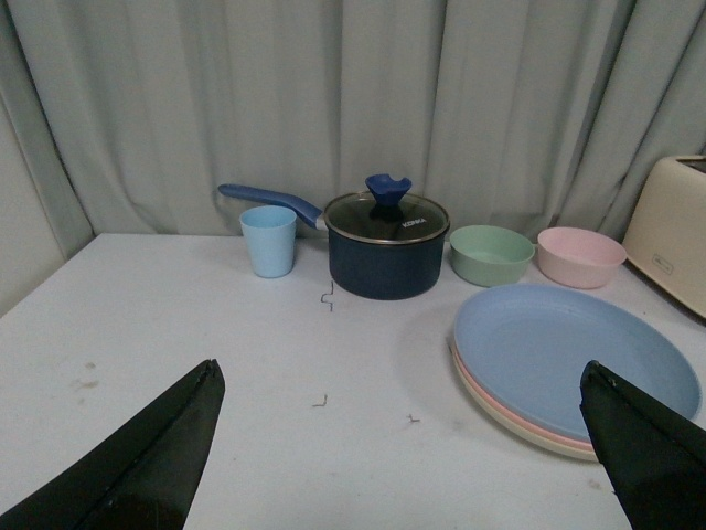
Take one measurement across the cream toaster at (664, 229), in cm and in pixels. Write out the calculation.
Real size ≈ 18.2 cm
Edges: (664, 158), (664, 289)
Size in the image = 289 - 158 = 131 px
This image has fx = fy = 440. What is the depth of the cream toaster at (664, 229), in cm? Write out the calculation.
Distance from the camera = focal length × real size / size in the image = 440 × 18.2 / 131 = 61.1 cm
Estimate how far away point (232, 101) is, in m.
0.583
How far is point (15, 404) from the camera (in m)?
0.420
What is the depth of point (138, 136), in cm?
61.5
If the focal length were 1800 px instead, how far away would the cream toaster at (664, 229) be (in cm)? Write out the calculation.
Distance from the camera = focal length × real size / size in the image = 1800 × 18.2 / 131 = 250.1 cm
